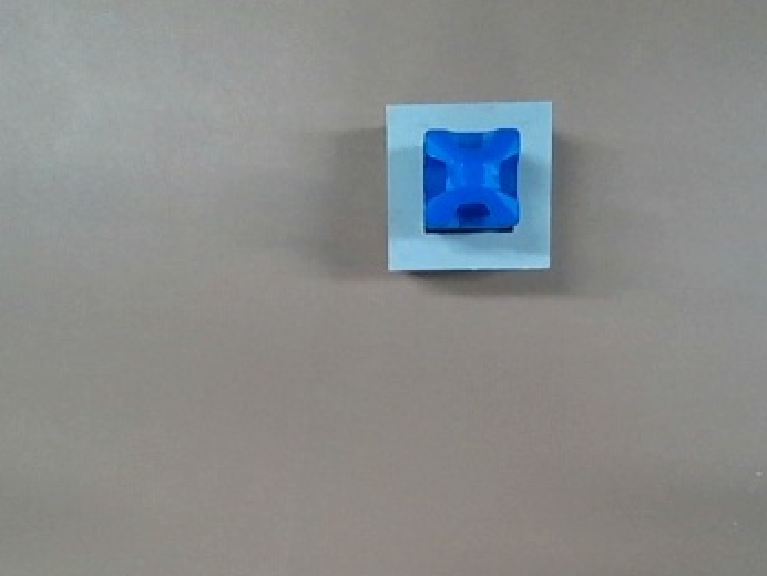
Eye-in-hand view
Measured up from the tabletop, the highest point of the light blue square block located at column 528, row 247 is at 0.080 m.
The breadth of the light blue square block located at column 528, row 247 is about 0.089 m.
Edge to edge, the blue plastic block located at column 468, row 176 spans 0.048 m.
